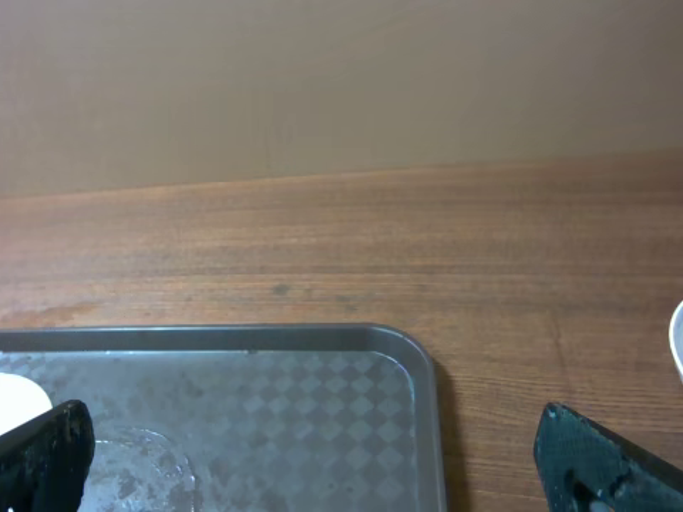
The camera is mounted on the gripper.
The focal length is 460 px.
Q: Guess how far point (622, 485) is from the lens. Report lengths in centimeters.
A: 7.2cm.
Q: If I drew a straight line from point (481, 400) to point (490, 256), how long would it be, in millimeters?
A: 159mm.
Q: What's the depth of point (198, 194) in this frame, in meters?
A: 0.614m.
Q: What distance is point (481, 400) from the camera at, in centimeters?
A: 28.7cm.
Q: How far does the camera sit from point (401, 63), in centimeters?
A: 53.1cm.
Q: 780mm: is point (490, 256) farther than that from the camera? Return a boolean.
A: False
